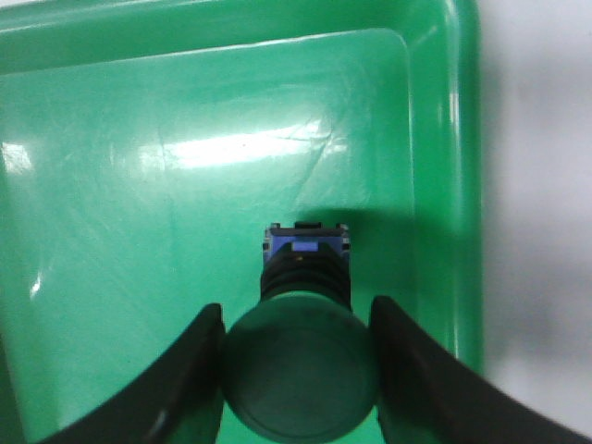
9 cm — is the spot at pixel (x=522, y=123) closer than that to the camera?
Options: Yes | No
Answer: No
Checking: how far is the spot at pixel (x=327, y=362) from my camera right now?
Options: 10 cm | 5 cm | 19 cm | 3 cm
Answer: 10 cm
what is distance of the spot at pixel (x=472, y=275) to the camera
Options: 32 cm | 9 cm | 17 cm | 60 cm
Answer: 17 cm
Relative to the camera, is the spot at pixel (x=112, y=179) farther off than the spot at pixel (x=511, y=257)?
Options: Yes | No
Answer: Yes
